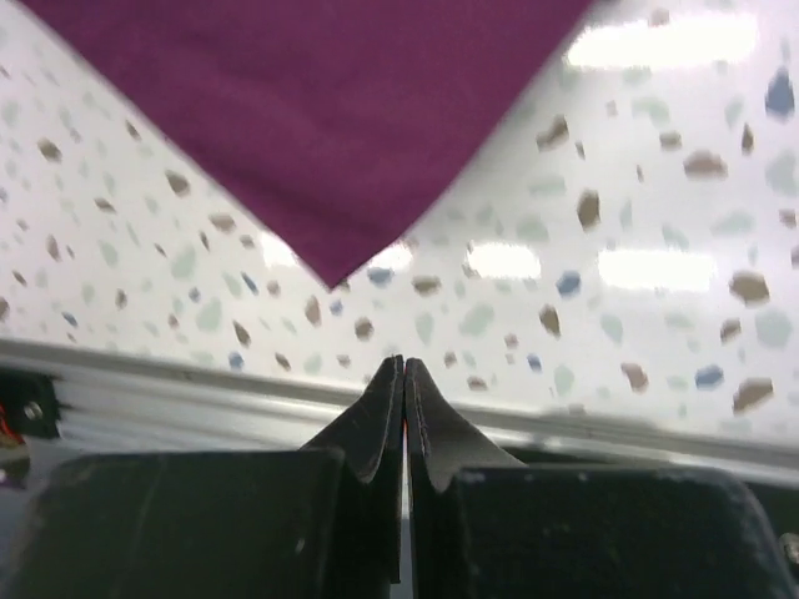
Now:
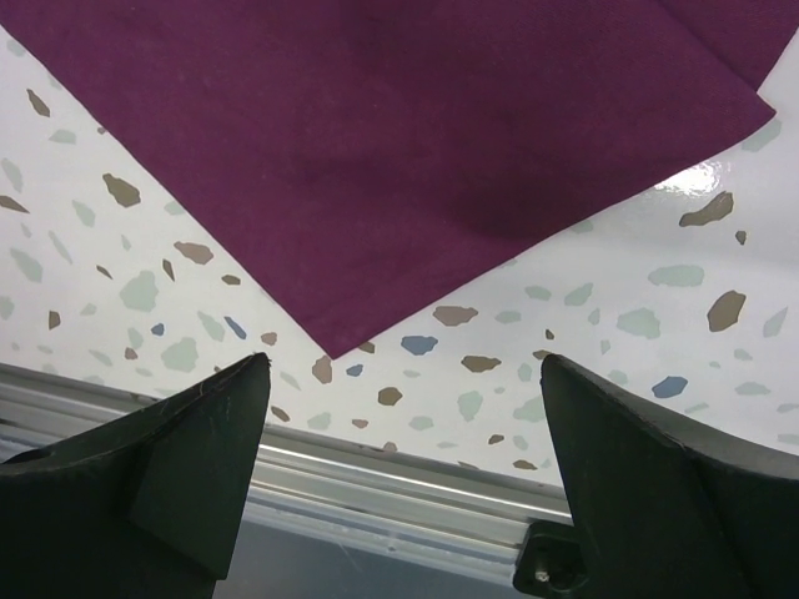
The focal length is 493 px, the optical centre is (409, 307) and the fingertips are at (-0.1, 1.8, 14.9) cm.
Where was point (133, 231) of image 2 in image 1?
[183, 213]
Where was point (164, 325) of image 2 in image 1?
[199, 290]
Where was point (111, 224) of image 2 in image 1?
[169, 210]
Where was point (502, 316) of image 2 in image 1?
[436, 239]
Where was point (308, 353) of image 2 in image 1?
[302, 297]
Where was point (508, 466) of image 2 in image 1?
[463, 384]
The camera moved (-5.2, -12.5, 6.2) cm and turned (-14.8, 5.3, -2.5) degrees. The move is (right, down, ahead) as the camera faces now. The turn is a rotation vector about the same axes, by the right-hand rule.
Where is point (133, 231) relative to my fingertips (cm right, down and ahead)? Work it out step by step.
Same point in image 1: (183, 213)
Lens distortion: small
Corrected for the turn = (183, 213) rotated by (14.8, -5.3, 2.5) degrees = (108, 49)
Shift in y = 49 - 231 = -182 px
Pixels from centre = 49 - 307 = -258 px
Depth = (focal length * move down - pixels from centre * move ahead) / shift = (493 * (-12.5) - (-258) * 6.2) / (-182) = (-6162.5 - (-1599.6)) / (-182) = -4562.9 / (-182) = 25.1 cm
Right of the camera ~ -14.2 cm
Down from the camera ~ -3.9 cm
Offset = (right, down, depth) - fingertips = (-14.2, -3.9, 25.1) - (-0.1, 1.8, 14.9) = (-14.1, -5.7, 10.2) cm
Between the fingers? no
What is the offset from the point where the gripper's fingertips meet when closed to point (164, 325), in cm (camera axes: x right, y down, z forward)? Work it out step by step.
Same point in image 1: (199, 290)
Lens distortion: small
Corrected for the turn = (199, 290) rotated by (14.8, -5.3, 2.5) degrees = (135, 143)
Shift in y = 143 - 325 = -182 px
Pixels from centre = 143 - 307 = -164 px
Depth = (focal length * move down - pixels from centre * move ahead) / shift = (493 * (-12.5) - (-164) * 6.2) / (-182) = (-6162.5 - (-1016.8)) / (-182) = -5145.7 / (-182) = 28.3 cm
Right of the camera ~ -14.3 cm
Down from the camera ~ 1.0 cm
Offset = (right, down, depth) - fingertips = (-14.3, 1.0, 28.3) - (-0.1, 1.8, 14.9) = (-14.2, -0.8, 13.4) cm
Between the fingers? no
